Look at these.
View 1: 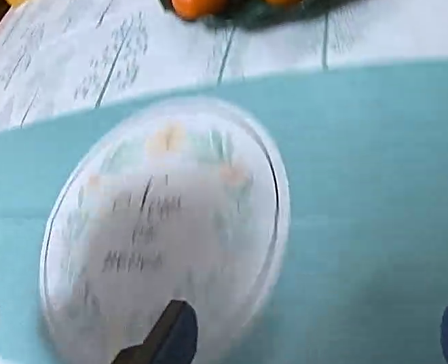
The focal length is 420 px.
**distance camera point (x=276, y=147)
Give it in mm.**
254 mm

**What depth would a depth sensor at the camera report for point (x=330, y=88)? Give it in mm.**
258 mm

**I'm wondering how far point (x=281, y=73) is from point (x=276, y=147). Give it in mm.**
64 mm

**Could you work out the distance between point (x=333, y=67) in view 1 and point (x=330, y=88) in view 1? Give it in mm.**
18 mm

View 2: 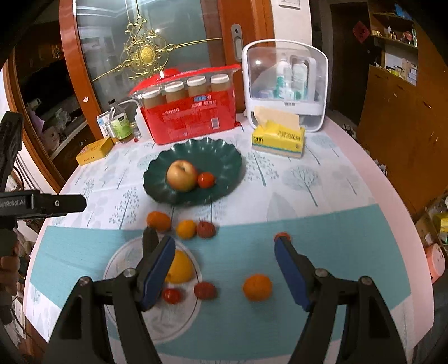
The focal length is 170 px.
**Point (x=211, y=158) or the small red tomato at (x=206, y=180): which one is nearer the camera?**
the small red tomato at (x=206, y=180)

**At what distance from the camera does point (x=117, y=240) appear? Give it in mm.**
302 mm

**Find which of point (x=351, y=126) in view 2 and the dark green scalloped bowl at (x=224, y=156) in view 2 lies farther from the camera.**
point (x=351, y=126) in view 2

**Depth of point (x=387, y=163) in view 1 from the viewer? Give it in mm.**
215 mm

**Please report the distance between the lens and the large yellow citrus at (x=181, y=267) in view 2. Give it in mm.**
218 mm

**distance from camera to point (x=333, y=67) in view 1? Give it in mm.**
266 mm

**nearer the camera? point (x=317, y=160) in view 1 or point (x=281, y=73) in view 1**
point (x=317, y=160) in view 1

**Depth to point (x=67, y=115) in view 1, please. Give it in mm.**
386 mm

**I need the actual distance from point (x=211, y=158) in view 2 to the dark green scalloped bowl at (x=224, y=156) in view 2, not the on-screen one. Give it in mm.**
33 mm

